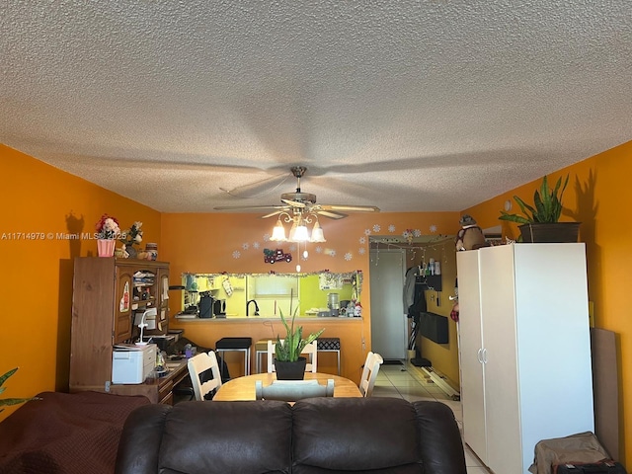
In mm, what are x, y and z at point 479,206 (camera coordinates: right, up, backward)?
(2020, 372, -5078)

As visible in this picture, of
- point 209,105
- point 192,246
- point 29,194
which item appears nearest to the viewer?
point 209,105

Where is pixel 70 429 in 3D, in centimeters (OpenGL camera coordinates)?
(-152, -119, -254)

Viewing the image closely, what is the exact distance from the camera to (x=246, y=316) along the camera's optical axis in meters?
5.88

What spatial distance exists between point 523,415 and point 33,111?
351cm

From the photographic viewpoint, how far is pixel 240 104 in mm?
2051

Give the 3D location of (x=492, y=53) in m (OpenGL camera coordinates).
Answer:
(0.68, 0.71, -1.60)

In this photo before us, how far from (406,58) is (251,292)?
5.08 metres

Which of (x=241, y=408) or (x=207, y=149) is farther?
(x=207, y=149)

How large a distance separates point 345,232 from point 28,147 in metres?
3.79

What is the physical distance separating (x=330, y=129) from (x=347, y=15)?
1068 mm

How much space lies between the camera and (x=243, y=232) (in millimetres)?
5668

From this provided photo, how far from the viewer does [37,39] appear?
4.84ft

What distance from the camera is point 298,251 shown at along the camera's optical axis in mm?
5688

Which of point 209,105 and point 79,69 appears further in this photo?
point 209,105

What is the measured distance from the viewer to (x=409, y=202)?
16.3 ft

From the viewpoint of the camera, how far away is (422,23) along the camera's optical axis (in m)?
1.40

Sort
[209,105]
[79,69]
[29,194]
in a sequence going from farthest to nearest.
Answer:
[29,194]
[209,105]
[79,69]

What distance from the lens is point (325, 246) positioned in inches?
222

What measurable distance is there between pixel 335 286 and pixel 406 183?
8.27 feet

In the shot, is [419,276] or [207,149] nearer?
[207,149]

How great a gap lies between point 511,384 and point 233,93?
2680mm

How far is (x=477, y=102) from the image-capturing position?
6.72ft
